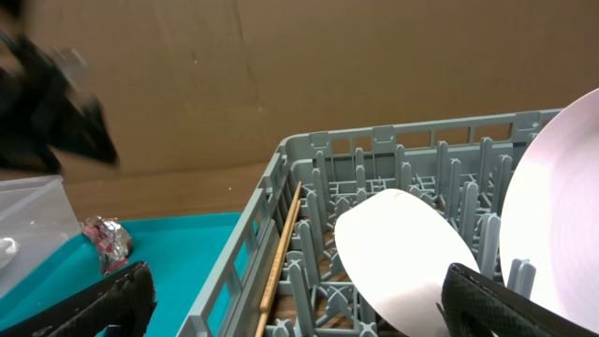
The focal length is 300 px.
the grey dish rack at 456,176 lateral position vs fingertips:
0.191 m to the right
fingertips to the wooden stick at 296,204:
0.324 m
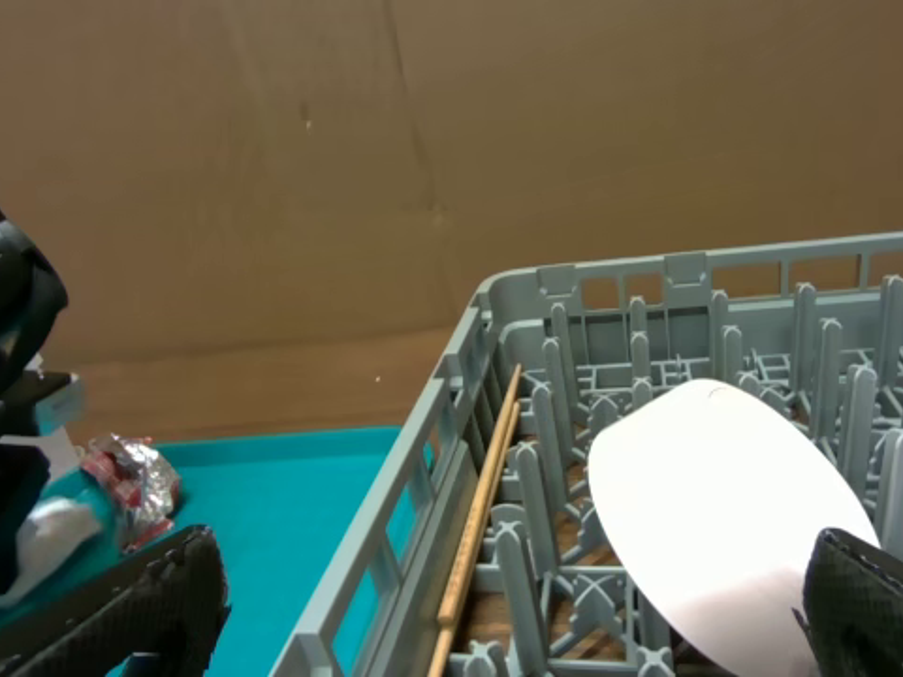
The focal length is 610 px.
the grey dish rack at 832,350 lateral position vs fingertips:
0.184 m to the right
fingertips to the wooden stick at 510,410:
0.324 m
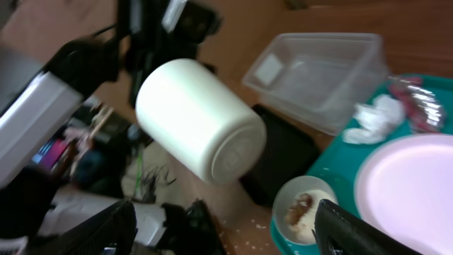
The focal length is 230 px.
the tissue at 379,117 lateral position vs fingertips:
0.273 m to the right
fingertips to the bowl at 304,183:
0.385 m
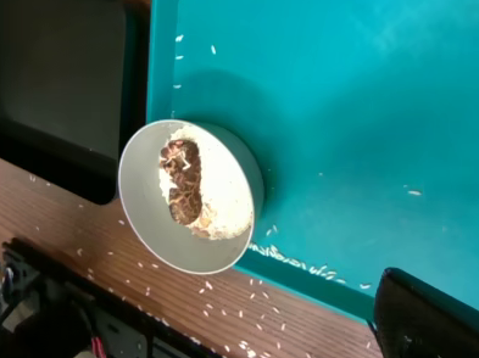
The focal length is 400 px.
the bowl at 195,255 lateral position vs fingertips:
0.007 m to the right
